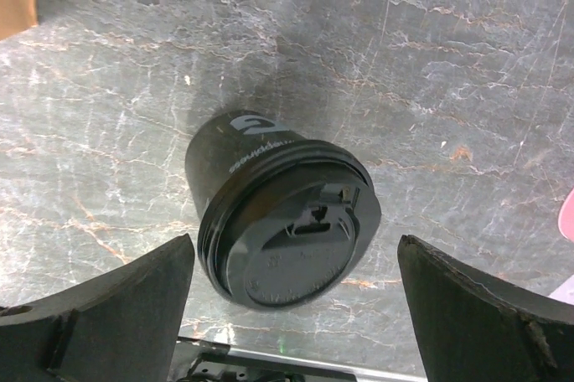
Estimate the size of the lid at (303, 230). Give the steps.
True span ≈ 7.8 cm
Edges: (217, 288), (370, 186)
Span in pixels = √((370 - 217)² + (288 - 186)²) = 184 px
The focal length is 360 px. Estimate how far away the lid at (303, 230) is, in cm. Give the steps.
Distance from the camera = focal length × true span / span in pixels = 360 × 7.8 / 184 = 15.3 cm
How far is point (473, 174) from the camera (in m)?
0.303
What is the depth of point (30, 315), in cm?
6.9
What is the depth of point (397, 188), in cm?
29.4
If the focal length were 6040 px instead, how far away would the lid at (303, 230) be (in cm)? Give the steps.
Distance from the camera = focal length × true span / span in pixels = 6040 × 7.8 / 184 = 256.0 cm
